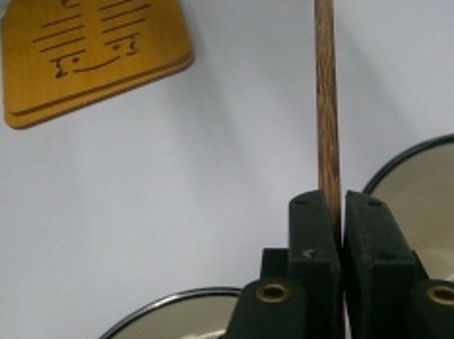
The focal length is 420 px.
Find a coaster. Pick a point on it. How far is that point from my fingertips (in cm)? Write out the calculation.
Where the fingertips would meet: pixel (326, 218), depth ≈ 11.2 cm
Coaster: pixel (94, 31), depth ≈ 32.7 cm
Ahead = object depth - fingertip depth = 32.7 - 11.2 = 21.5 cm
Right of the fingertips ≈ -16.3 cm
Down from the fingertips ≈ -13.3 cm
Straight-line distance = √(ahead² + right² + down²) = √(21.5² + (-16.3)² + (-13.3)²) = 30.1 cm
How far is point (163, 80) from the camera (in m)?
0.303
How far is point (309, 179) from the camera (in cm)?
24.9
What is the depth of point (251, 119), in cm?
27.6
